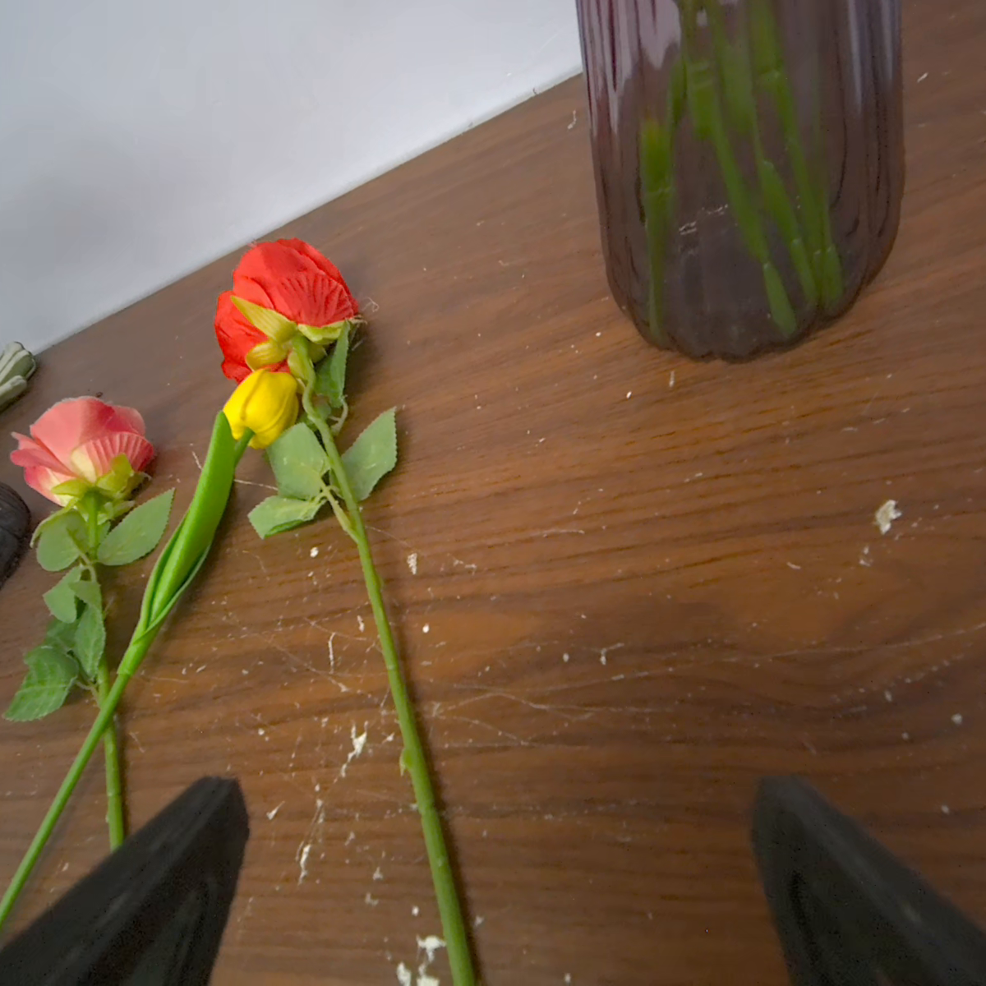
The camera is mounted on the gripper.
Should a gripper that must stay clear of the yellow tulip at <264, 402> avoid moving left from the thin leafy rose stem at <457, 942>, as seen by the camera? yes
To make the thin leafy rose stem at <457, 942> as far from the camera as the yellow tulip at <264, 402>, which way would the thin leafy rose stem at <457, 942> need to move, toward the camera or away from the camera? away from the camera
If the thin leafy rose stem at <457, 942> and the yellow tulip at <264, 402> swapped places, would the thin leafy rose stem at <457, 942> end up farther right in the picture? no
